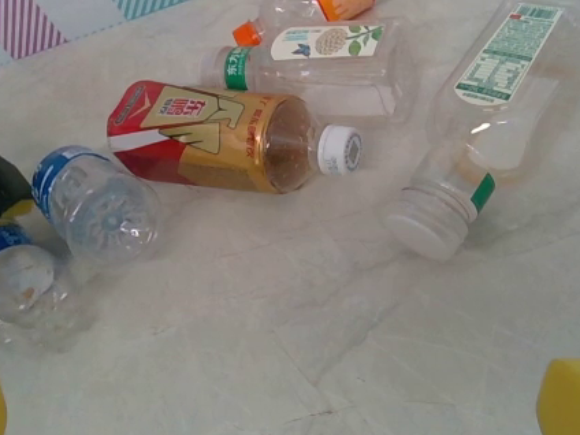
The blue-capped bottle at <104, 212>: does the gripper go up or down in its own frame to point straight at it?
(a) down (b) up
a
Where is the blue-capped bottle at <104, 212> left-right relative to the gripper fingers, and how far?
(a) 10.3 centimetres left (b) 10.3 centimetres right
a
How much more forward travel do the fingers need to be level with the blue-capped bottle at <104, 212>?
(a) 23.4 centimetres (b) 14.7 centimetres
a
